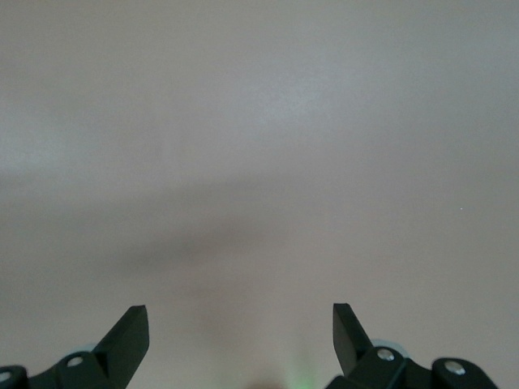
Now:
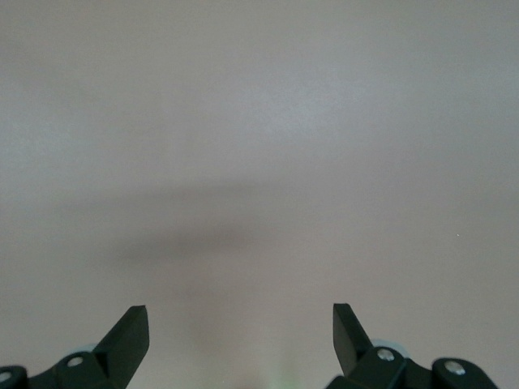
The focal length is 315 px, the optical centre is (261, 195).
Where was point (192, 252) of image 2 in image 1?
[196, 249]
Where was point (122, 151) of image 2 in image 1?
[117, 155]
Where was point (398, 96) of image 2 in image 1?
[389, 75]
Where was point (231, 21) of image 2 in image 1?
[213, 14]
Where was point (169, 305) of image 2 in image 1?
[178, 303]
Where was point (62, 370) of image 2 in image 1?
on the gripper
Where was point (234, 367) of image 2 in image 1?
[248, 359]
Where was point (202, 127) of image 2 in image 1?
[194, 124]
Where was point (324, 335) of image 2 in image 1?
hidden
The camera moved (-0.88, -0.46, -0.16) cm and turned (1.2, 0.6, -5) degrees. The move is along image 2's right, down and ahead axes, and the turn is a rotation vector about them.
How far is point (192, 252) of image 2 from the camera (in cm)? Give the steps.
Match in image 1: (196, 249)
Lens distortion: small
Corrected for the turn = (196, 249) rotated by (-1.2, -0.6, 5) degrees = (188, 250)
Disparity in x = 188 - 192 = -4 px, too small to triangulate
Depth by eye ~ 64.1 cm
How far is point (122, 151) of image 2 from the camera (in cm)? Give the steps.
Match in image 1: (117, 155)
Lens distortion: small
Corrected for the turn = (117, 155) rotated by (-1.2, -0.6, 5) degrees = (117, 149)
Disparity in x = 117 - 122 = -5 px, too small to triangulate
Depth by eye ~ 60.3 cm
